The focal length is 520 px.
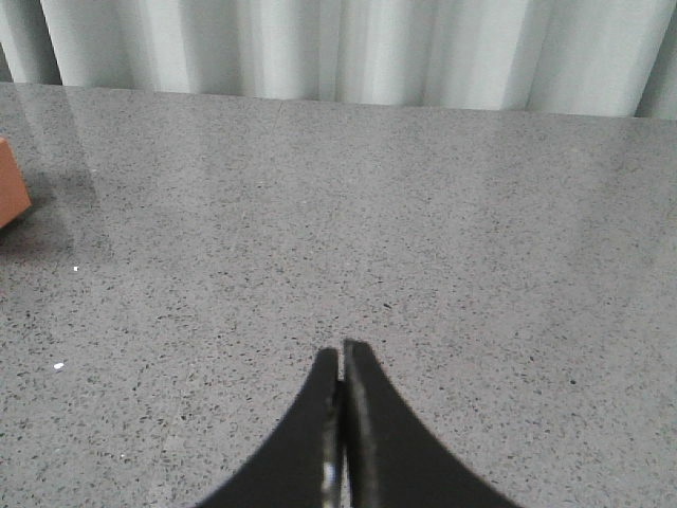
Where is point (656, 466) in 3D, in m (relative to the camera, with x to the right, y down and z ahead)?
(0.173, 0.121, 0.282)

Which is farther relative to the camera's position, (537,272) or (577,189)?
(577,189)

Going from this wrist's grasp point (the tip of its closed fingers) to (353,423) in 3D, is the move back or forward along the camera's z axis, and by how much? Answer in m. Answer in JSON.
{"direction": "back", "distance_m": 0.029}

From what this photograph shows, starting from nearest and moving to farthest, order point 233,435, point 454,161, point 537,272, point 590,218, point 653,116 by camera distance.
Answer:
point 233,435, point 537,272, point 590,218, point 454,161, point 653,116

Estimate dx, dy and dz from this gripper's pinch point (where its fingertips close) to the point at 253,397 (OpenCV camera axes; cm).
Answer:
(-5.1, 5.9, 18.9)

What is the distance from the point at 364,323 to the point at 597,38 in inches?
19.02

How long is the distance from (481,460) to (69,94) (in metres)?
0.610

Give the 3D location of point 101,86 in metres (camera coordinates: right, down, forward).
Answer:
(-0.299, -0.198, 0.671)

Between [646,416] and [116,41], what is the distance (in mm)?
668

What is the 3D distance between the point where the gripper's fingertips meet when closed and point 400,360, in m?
0.224

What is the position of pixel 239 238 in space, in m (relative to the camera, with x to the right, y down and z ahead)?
(-0.078, -0.003, 0.425)

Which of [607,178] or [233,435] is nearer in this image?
[233,435]

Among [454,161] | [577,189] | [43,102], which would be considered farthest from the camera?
[43,102]

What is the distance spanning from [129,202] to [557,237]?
14.64 inches

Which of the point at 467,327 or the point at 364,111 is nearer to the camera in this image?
the point at 467,327

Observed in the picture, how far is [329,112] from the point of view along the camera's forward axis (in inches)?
24.81

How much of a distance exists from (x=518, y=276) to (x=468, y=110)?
31.8 centimetres

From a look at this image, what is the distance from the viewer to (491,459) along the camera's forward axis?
0.925 feet

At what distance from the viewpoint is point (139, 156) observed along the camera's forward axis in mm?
526

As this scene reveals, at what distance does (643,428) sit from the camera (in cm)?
30.1

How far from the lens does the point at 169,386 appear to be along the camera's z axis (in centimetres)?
30.9

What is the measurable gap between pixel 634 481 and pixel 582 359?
8.1cm

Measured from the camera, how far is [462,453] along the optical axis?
0.284m

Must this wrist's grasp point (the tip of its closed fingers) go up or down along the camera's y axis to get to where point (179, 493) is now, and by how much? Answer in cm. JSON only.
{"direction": "down", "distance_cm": 9.3}

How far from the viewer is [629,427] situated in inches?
11.86

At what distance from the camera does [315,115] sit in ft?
2.043

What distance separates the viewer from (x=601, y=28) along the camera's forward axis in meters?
0.605
